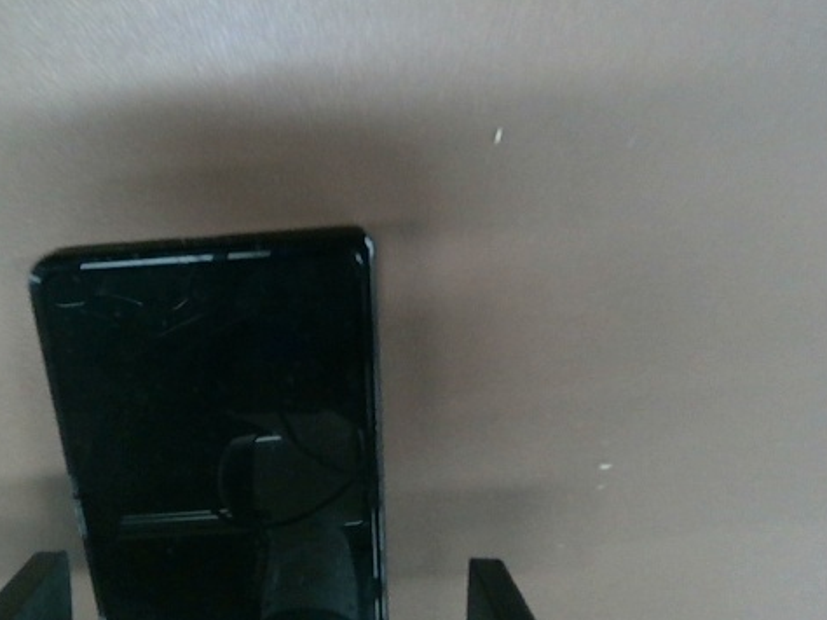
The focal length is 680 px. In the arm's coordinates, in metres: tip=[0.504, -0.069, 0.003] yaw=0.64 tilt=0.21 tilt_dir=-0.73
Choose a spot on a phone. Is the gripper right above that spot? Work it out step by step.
Phone: at (213, 360)
Going straight down, the gripper lands at: (275, 573)
Error right in the image ≈ -0.011 m
Error up in the image ≈ 0.056 m
Image right, in the arm's axes = (cos(yaw), sin(yaw)) = (cos(0.64), sin(0.64)) = (0.802, 0.597)
Image up, in the arm's axes = (-sin(yaw), cos(yaw)) = (-0.597, 0.802)
Move = error right × image right + error up × image up = -0.011 × (0.802, 0.597) + 0.056 × (-0.597, 0.802) = (-0.042, 0.038) m
Goal = tip + move = (0.504, -0.069) + (-0.042, 0.038) = (0.462, -0.031) m
Distance to move = √((-0.042)² + 0.038²) = 0.057 m
Lined up (within 0.02 m)? 0.057 ≥ 0.02, so no
